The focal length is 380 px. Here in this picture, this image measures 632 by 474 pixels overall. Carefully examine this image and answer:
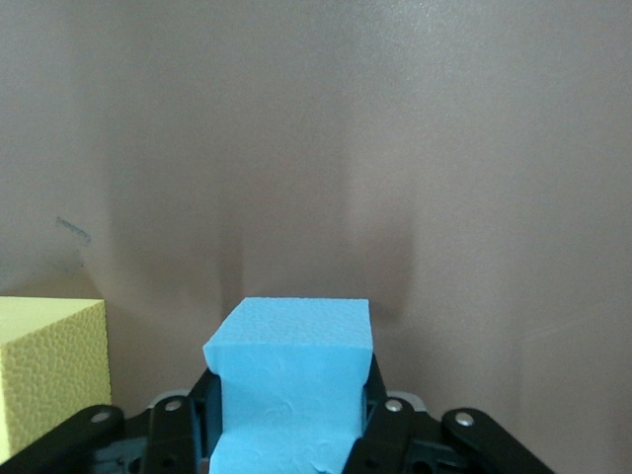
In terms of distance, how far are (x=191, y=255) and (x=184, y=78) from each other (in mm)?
83

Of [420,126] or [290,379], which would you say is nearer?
[290,379]

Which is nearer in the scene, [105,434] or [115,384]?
[105,434]

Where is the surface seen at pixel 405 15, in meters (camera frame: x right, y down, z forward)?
(0.038, -0.100, 0.169)

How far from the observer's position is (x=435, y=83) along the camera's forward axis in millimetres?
171

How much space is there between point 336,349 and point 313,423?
28mm

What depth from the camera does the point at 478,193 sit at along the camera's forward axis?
6.91 inches

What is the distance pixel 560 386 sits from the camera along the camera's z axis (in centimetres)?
18.3

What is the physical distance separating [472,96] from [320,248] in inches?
3.84

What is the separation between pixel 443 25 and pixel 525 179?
78mm

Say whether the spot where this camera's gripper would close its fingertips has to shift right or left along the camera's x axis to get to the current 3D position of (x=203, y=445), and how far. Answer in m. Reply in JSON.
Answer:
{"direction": "left", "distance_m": 0.026}

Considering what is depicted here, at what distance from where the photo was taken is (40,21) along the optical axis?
0.178 m

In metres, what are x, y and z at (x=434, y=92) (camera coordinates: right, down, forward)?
(0.052, -0.067, 0.172)

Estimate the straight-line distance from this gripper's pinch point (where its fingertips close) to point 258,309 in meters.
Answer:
0.037

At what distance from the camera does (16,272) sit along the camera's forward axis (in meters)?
0.194

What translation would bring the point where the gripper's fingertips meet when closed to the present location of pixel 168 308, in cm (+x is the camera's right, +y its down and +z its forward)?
(-6.5, -2.8, 2.7)

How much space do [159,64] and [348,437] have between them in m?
0.178

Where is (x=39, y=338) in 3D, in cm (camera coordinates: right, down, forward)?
(-11.3, 3.9, 15.3)

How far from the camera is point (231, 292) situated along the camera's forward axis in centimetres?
18.8

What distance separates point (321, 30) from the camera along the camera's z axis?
0.561 ft

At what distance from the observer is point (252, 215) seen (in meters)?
0.183

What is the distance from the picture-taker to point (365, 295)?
0.184 meters

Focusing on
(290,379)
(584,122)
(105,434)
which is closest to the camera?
(105,434)

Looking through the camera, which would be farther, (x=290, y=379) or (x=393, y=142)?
(x=393, y=142)

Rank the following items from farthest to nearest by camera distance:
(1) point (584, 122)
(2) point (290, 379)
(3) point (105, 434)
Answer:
(1) point (584, 122) > (2) point (290, 379) > (3) point (105, 434)

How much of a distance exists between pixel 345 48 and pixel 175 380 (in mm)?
182

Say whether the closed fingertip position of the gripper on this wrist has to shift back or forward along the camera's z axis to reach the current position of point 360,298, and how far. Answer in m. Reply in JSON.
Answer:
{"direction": "forward", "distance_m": 0.020}
